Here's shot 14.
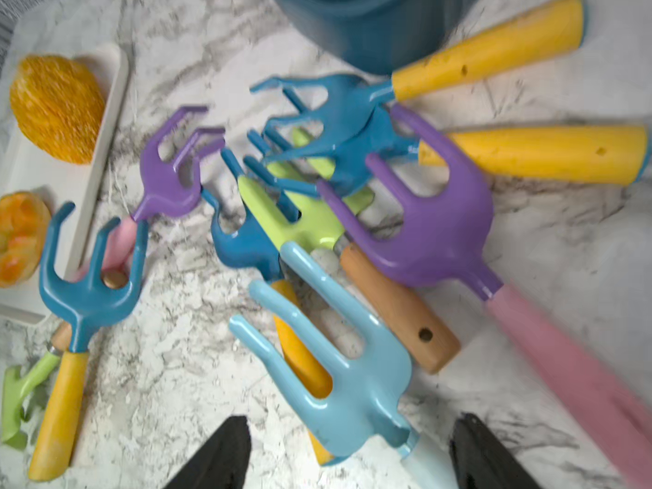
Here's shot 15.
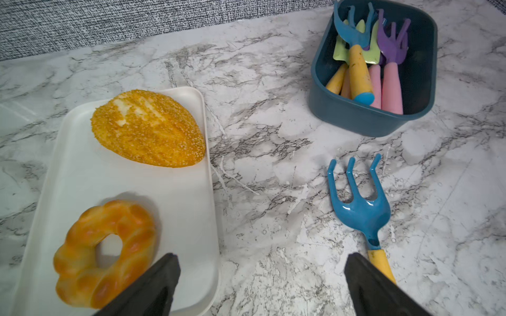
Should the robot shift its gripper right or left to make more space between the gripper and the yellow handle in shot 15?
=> left
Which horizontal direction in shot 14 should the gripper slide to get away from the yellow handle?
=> left
